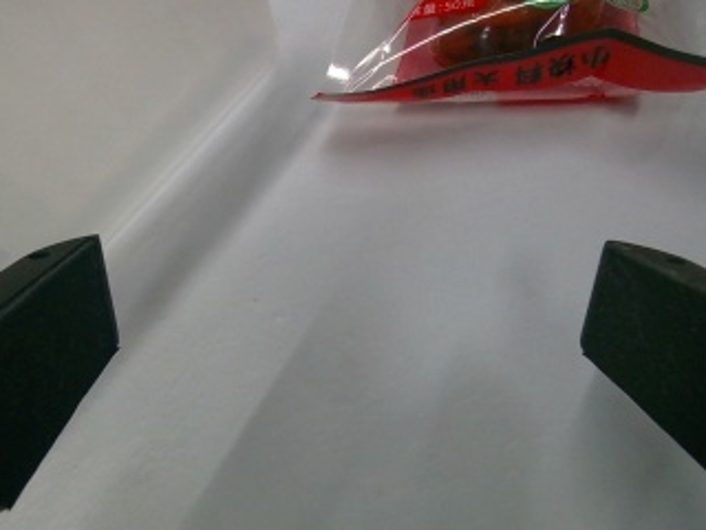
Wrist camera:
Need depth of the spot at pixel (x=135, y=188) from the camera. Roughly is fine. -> approximately 16 centimeters
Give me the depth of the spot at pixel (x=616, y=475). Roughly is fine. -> approximately 11 centimeters
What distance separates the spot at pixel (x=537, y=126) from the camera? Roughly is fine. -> approximately 15 centimeters
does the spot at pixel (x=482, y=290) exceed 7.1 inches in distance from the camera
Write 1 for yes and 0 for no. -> 0
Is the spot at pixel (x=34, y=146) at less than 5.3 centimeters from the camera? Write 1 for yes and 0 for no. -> 0
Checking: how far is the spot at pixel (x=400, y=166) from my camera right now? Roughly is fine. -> approximately 16 centimeters
